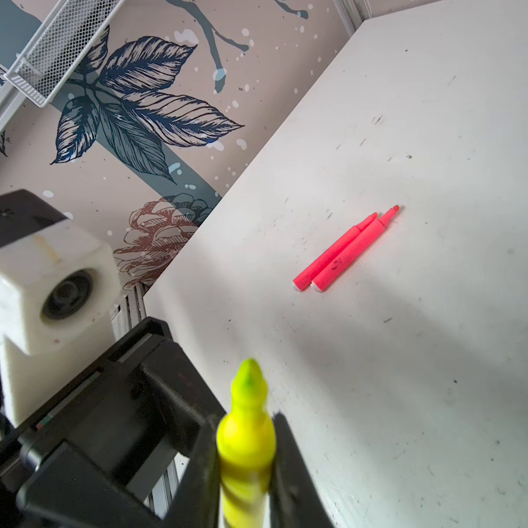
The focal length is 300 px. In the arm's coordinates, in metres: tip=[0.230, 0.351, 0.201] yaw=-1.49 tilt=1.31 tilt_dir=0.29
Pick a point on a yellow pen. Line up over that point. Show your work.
Yellow pen: at (245, 430)
Spot straight below the gripper: (412, 498)
Error right in the image ≈ 0.017 m (measured in the arm's xy plane; from this camera angle, the point appears left of the landing spot)
Error up in the image ≈ -0.008 m (measured in the arm's xy plane; from this camera angle, the point appears above the landing spot)
Image right, in the arm's axes = (cos(yaw), sin(yaw)) = (cos(-1.49), sin(-1.49)) = (0.081, -0.997)
Image up, in the arm's axes = (-sin(yaw), cos(yaw)) = (0.997, 0.081)
Move = error right × image right + error up × image up = 0.017 × (0.081, -0.997) + (-0.008) × (0.997, 0.081) = (-0.007, -0.018) m
Target = tip + move = (0.230, 0.351) + (-0.007, -0.018) = (0.223, 0.333) m
Distance to move = √((-0.007)² + (-0.018)²) = 0.019 m
Lined up already (within 0.02 m)? 0.019 < 0.02, so yes
